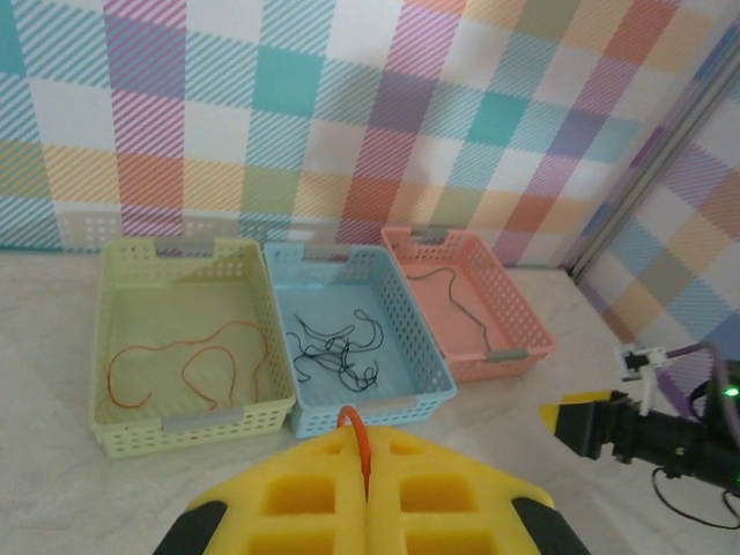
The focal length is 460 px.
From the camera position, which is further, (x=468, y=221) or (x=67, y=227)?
(x=468, y=221)

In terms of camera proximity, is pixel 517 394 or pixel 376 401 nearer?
pixel 376 401

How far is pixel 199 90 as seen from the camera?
0.598m

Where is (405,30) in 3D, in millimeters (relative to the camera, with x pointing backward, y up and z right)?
(-612, 337, 57)

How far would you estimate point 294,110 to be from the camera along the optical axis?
65.0cm

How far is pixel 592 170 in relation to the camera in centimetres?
88.6

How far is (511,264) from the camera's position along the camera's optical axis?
1.021 m

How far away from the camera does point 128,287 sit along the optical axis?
0.658 m

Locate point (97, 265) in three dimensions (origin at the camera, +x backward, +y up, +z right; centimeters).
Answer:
(-68.2, 2.1, -40.2)

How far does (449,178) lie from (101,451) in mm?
655

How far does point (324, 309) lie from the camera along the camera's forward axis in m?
0.734

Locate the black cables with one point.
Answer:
(335, 353)

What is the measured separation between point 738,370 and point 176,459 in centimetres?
58.8

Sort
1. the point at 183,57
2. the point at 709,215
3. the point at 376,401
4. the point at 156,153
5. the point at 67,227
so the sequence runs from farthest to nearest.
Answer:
1. the point at 709,215
2. the point at 67,227
3. the point at 156,153
4. the point at 183,57
5. the point at 376,401

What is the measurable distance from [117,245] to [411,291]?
16.59 inches

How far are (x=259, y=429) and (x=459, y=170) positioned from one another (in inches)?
21.31

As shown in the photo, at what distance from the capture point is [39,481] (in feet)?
1.491

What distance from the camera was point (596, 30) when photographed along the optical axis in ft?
2.244
